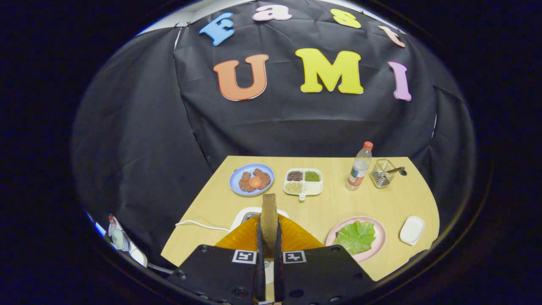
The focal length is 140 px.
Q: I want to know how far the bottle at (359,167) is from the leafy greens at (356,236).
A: 27.3 cm
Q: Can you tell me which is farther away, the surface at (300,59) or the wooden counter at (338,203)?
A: the surface at (300,59)
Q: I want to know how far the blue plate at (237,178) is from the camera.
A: 60.4 cm
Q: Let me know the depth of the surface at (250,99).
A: 67.4 cm
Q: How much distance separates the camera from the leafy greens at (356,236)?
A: 28.0 cm
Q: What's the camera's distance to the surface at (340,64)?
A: 49.4 cm
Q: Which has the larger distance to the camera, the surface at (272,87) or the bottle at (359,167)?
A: the surface at (272,87)
